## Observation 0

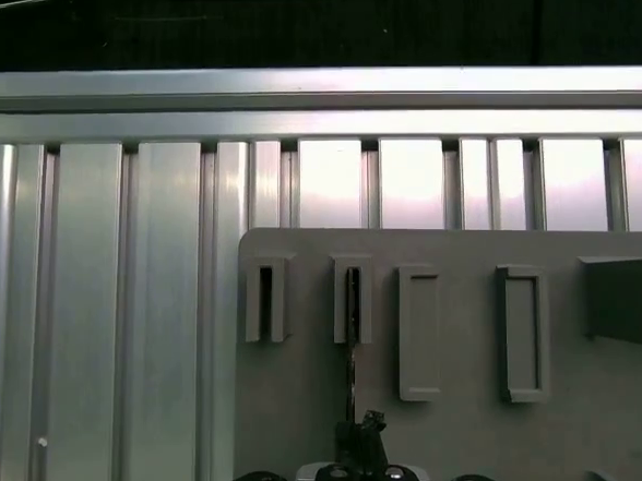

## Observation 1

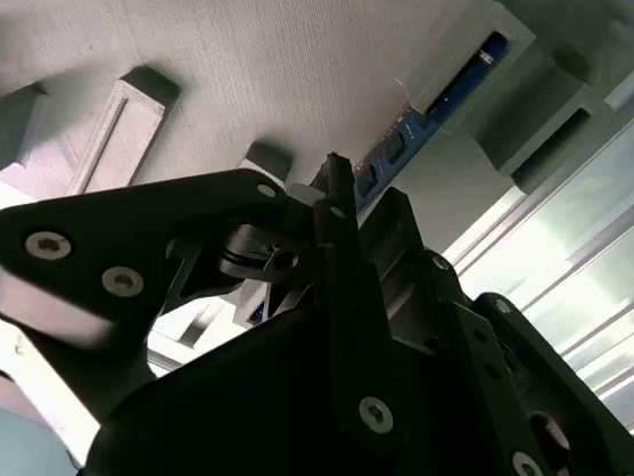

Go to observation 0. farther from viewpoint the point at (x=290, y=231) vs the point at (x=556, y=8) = the point at (x=556, y=8)
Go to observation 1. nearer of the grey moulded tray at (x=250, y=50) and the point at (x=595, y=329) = the grey moulded tray at (x=250, y=50)
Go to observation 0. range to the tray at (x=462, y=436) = 18.2cm
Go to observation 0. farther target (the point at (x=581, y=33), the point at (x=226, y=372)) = the point at (x=581, y=33)
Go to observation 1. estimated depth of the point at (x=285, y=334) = 8.2cm
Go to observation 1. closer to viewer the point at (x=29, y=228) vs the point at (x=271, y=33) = the point at (x=29, y=228)
